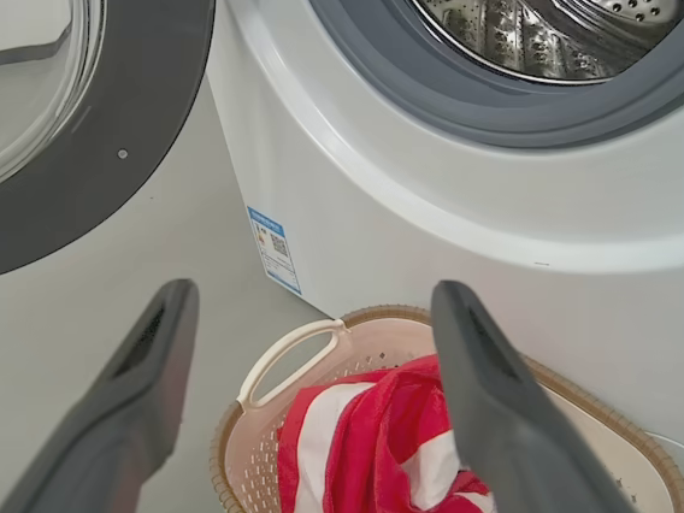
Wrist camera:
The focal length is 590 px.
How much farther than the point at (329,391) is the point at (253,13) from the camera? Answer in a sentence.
With the point at (329,391) set to zero depth, the point at (253,13) sits at 6.8 cm.
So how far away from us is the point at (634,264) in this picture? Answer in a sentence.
The point at (634,264) has a depth from the camera of 36.5 cm.
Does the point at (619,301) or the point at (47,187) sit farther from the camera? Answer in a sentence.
From the camera's viewpoint, the farther of the point at (619,301) and the point at (47,187) is the point at (47,187).
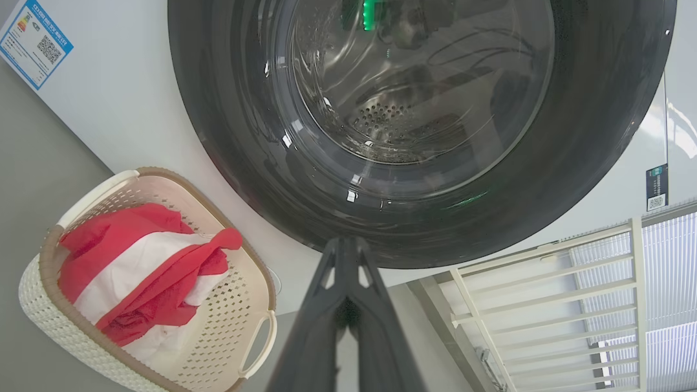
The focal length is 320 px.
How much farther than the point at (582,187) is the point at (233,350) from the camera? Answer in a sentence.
With the point at (582,187) set to zero depth, the point at (233,350) sits at 10.3 cm.
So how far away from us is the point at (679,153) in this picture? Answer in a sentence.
The point at (679,153) has a depth from the camera of 36.9 cm.
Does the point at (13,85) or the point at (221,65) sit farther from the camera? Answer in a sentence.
From the camera's viewpoint, the farther of the point at (13,85) and the point at (221,65) is the point at (13,85).
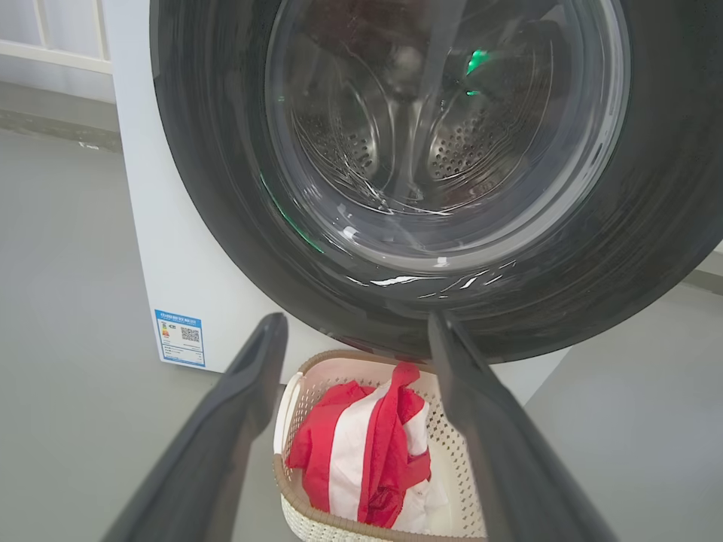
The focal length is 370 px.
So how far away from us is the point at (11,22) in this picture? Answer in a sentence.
The point at (11,22) has a depth from the camera of 100.5 cm.
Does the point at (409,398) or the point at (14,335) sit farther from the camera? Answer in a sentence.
From the camera's viewpoint, the farther of the point at (409,398) and the point at (14,335) is the point at (14,335).
